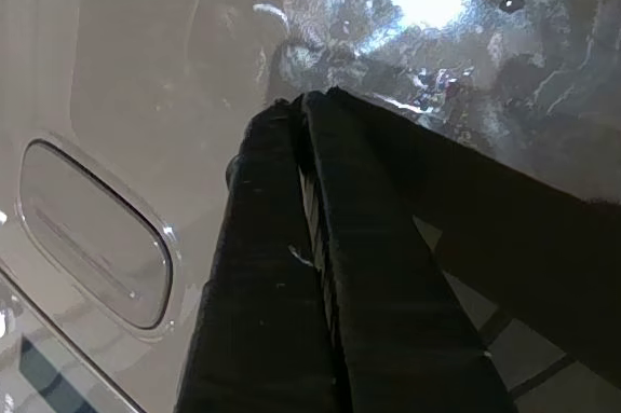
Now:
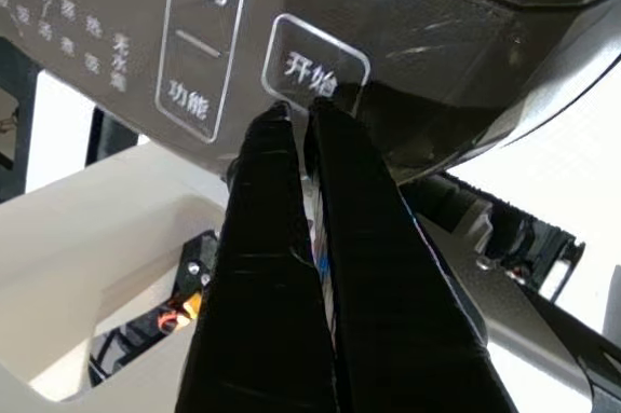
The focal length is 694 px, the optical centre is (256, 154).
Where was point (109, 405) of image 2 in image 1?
out of view
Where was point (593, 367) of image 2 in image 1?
out of view
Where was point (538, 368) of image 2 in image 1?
out of view
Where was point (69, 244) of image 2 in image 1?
out of view
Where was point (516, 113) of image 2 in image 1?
out of view
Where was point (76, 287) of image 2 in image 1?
out of view
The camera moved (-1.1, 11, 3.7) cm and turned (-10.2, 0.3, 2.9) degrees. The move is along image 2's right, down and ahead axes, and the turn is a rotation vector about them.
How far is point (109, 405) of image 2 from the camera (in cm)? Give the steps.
Same point in image 1: out of view, so can't triangulate
Depth by eye: about 24.2 cm
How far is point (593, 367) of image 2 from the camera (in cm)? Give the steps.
Same point in image 1: out of view, so can't triangulate
Depth by eye: about 30.9 cm
